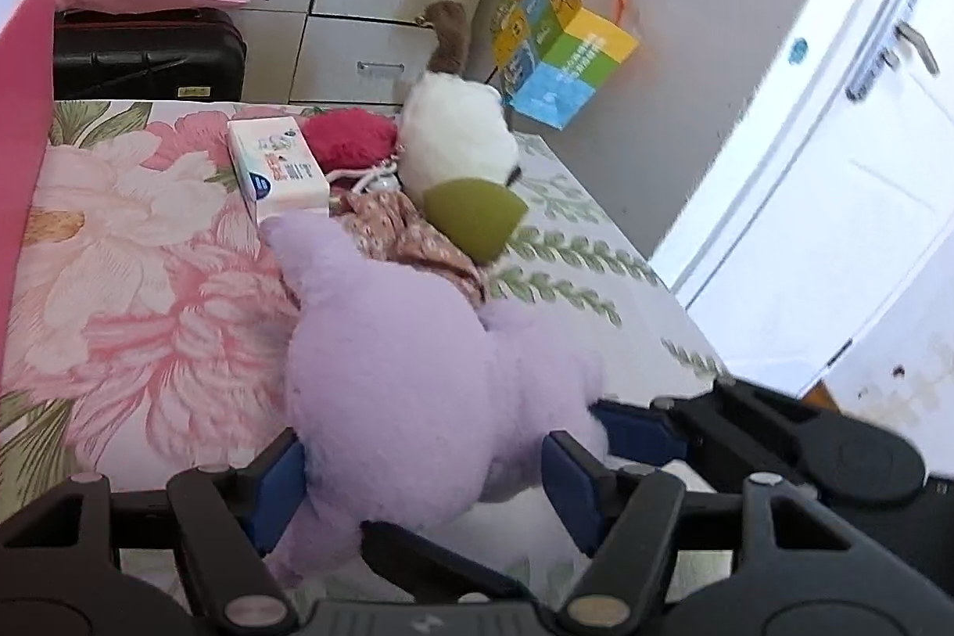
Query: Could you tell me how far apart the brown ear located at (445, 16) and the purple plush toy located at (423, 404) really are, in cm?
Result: It comes to 26.6 centimeters.
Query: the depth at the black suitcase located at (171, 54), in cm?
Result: The depth is 69.3 centimeters.
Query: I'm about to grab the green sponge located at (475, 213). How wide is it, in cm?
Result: Approximately 4.3 centimeters.
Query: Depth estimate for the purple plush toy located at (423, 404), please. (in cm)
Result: Close to 14.5 centimeters.
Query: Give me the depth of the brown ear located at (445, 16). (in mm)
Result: About 322 millimeters.
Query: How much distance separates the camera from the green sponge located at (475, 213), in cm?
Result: It's about 28.1 centimeters away.
